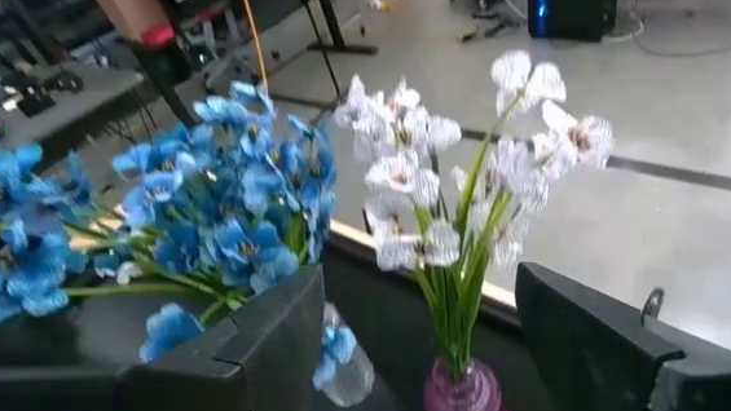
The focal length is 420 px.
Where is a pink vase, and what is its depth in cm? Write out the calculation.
Pixel: (462, 403)
Edges: (423, 399), (503, 399)
Apparent size = 503 - 423 = 80 px
Real size ≈ 6.1 cm
Depth = focal length × real size / apparent size = 420 × 6.1 / 80 = 32.0 cm
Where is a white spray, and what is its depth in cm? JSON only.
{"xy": [466, 221], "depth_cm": 21.4}
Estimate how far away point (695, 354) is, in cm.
6.1
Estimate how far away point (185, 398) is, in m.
0.04
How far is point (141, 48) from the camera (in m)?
2.09
